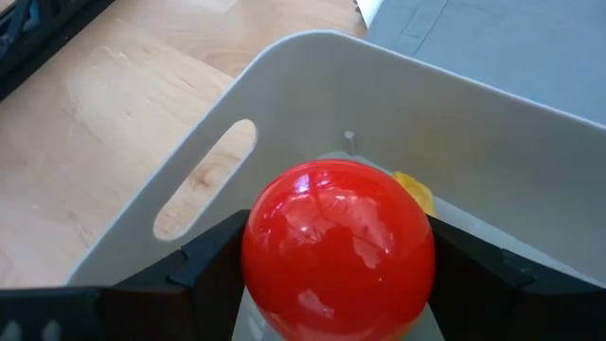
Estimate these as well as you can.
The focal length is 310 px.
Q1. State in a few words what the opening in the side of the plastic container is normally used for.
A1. Gripping and carrying the container

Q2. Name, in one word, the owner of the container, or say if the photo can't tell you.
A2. Unknown

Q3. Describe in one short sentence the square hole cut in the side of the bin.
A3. The hole in the bin's side is not square but a long slot with rounded ends.

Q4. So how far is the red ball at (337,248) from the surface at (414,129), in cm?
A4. Best guess: 7.4 cm.

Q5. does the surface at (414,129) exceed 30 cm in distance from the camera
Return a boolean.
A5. False

